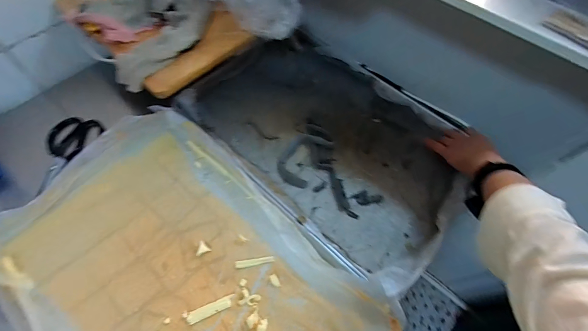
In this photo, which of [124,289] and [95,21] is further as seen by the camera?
[95,21]

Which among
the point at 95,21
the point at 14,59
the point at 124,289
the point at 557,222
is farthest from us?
the point at 14,59

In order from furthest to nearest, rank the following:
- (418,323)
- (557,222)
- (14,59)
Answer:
1. (418,323)
2. (14,59)
3. (557,222)

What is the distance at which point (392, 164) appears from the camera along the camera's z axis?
60.2 centimetres

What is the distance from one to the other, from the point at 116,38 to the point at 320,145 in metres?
0.431

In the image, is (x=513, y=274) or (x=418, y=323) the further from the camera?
(x=418, y=323)

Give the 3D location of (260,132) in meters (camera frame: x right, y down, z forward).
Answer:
(-0.074, -0.072, 0.630)

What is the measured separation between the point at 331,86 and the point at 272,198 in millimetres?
330

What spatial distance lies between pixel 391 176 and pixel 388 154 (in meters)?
0.053

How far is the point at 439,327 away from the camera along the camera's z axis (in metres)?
1.145

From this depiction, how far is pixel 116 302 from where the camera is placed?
1.490 ft

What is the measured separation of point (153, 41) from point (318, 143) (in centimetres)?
36.5

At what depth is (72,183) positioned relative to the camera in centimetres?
49.6

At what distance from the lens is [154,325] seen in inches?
17.40

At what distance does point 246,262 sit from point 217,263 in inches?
1.97

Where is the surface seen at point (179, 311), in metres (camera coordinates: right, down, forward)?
(-0.182, 0.231, 0.454)

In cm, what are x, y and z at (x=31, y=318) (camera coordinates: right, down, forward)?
(-38.1, 22.2, 41.6)

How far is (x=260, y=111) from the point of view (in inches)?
26.04

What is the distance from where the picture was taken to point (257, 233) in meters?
0.510

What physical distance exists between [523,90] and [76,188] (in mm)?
856

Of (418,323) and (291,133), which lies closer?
(291,133)

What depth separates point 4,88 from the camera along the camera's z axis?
59.2 centimetres

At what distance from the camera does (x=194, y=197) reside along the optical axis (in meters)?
0.549
